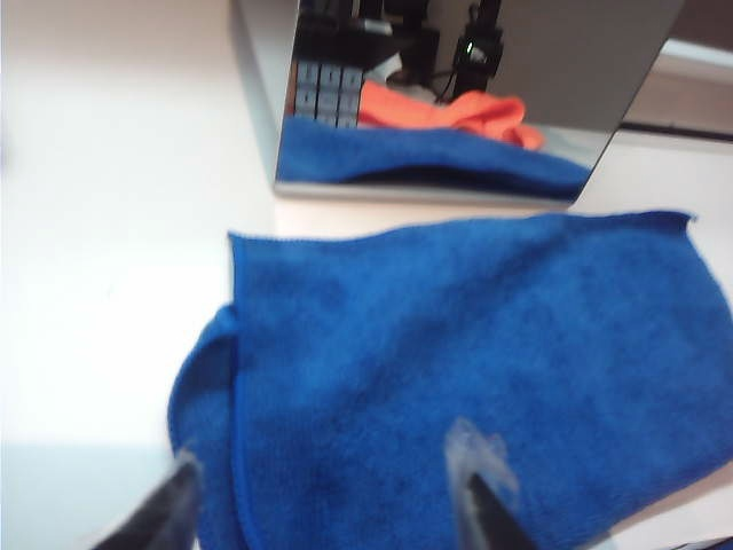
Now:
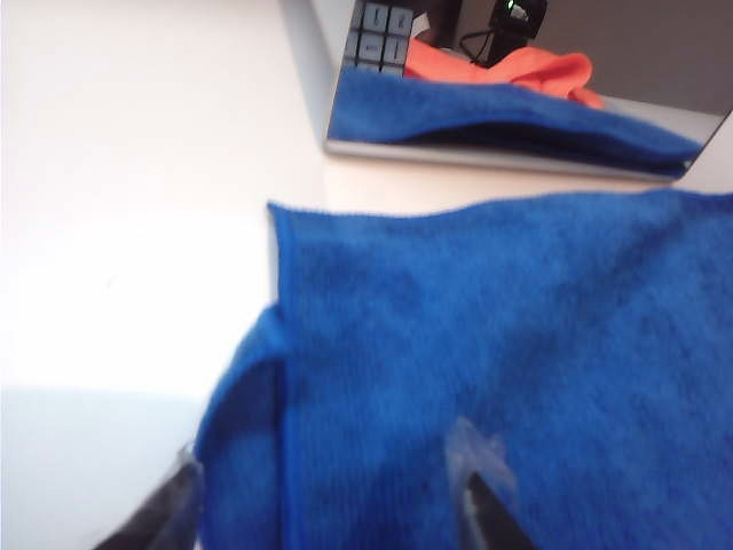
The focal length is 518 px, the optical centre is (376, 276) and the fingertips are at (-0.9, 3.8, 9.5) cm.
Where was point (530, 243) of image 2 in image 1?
[429, 257]
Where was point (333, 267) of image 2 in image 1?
[276, 278]
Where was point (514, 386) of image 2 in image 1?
[411, 358]
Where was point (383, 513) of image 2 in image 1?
[302, 437]
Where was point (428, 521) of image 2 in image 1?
[336, 443]
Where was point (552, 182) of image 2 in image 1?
[463, 210]
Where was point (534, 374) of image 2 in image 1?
[427, 350]
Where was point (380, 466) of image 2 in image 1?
[302, 407]
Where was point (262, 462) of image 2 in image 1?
[220, 408]
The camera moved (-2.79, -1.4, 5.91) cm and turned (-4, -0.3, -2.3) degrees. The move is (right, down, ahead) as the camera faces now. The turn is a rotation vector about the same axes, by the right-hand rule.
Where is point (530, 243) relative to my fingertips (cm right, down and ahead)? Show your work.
Match in image 1: (429, 257)
Lens distortion: small
Without the rotation = (429, 257) rotated by (4, 0.3, 2.3) degrees = (433, 223)
Disparity in x = 433 − 530 = -97 px
Pixels from centre = 433 − 376 = 57 px
Depth = (focal length × move right − pixels from centre × move ahead) ÷ disparity = (518 × (-2.79) − 57 × 5.91) ÷ (-97) = (-1445.22 − 336.87) ÷ (-97) = -1782.09 ÷ (-97) = 18.4 cm
Right of the camera = (x − centre x) × depth ÷ focal length = (530 − 376) × 18.4 ÷ 518 = 5.5 cm
Down from the camera = (y − centre y) × depth ÷ focal length = (243 − 276) × 18.4 ÷ 518 = -1.2 cm
From the fingertips = (right, down, depth) − fingertips = (5.5, -1.2, 18.4) − (-0.9, 3.8, 9.5) = (6.4, -5.0, 8.9) cm
If I closed now, would that point be between the fingertips? no
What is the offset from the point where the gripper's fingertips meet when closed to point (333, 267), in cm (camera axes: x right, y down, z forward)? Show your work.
Match in image 1: (276, 278)
Lens distortion: small
Without the rotation = (276, 278) rotated by (4, 0.3, 2.3) degrees = (279, 238)
Disparity in x = 279 − 333 = -54 px
Pixels from centre = 279 − 376 = -97 px
Depth = (focal length × move right − pixels from centre × move ahead) ÷ disparity = (518 × (-2.79) − (-97) × 5.91) ÷ (-54) = (-1445.22 − (-573.27)) ÷ (-54) = -871.95 ÷ (-54) = 16.1 cm
Right of the camera = (x − centre x) × depth ÷ focal length = (333 − 376) × 16.1 ÷ 518 = -1.3 cm
Down from the camera = (y − centre y) × depth ÷ focal length = (267 − 276) × 16.1 ÷ 518 = -0.3 cm
From the fingertips = (right, down, depth) − fingertips = (-1.3, -0.3, 16.1) − (-0.9, 3.8, 9.5) = (-0.4, -4.1, 6.6) cm
If I closed now, would that point be between the fingertips? no
